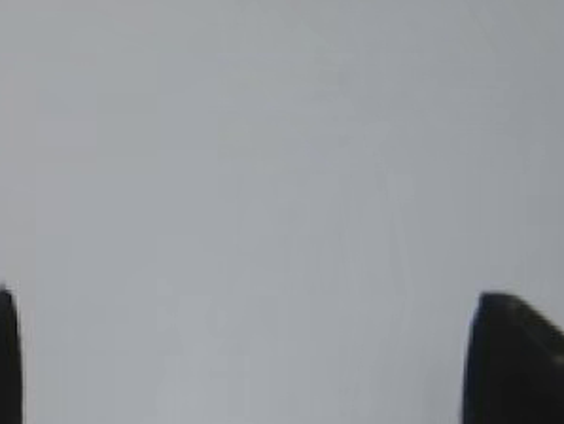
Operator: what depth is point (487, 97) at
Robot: Somewhere near 41.3cm.
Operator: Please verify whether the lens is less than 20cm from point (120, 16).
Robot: No
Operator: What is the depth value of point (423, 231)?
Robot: Around 37.6cm.
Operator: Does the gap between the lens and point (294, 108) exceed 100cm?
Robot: No
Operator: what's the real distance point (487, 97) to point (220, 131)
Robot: They're about 11.8cm apart.
